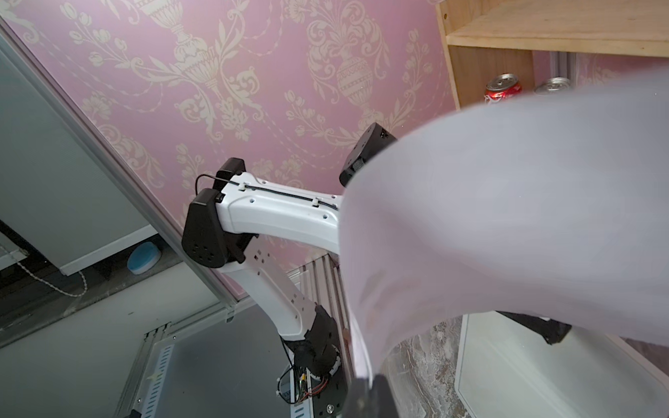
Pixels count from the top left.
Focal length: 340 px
what depth is pixel x=304, y=417 at
Use cm.
Answer:
65.8 cm
Depth to pixel x=396, y=79, please. Use cm.
Answer:
75.3 cm
what is distance of pixel x=7, y=7 to the camera
Use cm.
Answer:
62.1 cm
